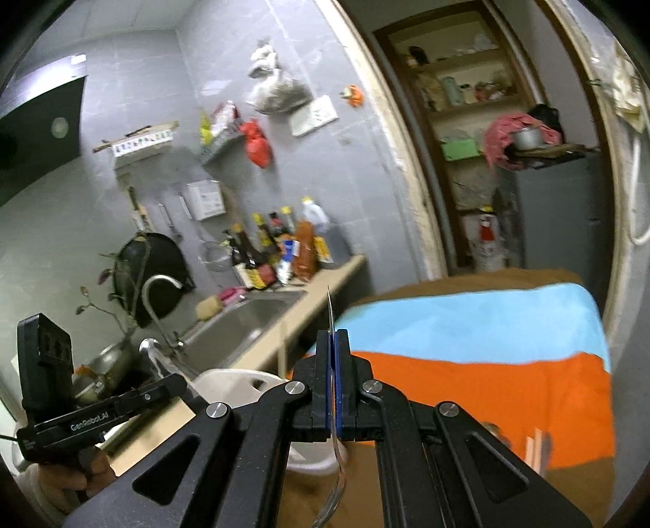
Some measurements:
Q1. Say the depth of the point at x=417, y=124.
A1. about 59.5 in

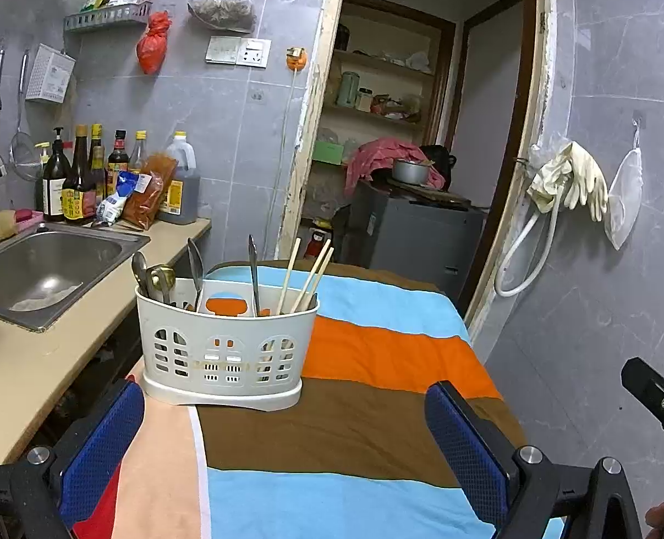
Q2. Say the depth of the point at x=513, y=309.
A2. about 43.6 in

